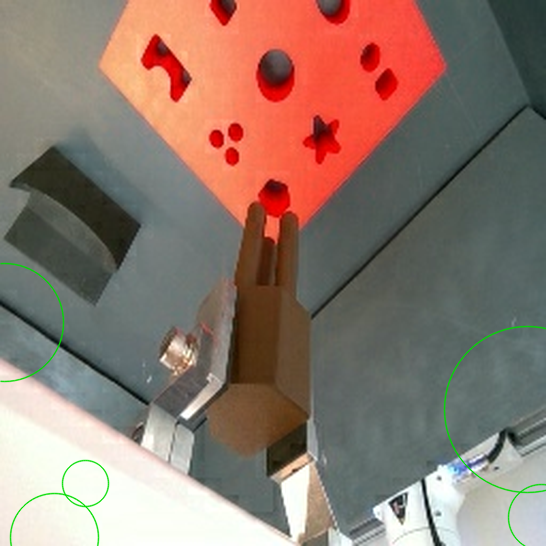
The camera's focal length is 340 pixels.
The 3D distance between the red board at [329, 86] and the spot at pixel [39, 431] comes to 307mm.
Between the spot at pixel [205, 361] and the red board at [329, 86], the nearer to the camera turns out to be the spot at pixel [205, 361].
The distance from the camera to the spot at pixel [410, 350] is 417mm.
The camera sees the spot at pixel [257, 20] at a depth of 288mm.
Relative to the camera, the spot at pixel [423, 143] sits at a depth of 386mm.
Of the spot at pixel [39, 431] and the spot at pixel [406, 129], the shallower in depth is the spot at pixel [39, 431].
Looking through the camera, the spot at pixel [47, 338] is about 519mm away.
